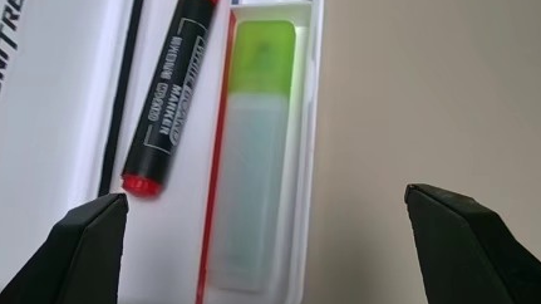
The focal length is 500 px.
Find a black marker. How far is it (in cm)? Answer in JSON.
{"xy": [157, 136], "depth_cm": 20.5}
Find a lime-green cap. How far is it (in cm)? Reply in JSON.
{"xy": [262, 55], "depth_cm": 20.9}
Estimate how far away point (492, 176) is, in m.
0.190
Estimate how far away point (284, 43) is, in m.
0.209
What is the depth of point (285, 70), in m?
0.206
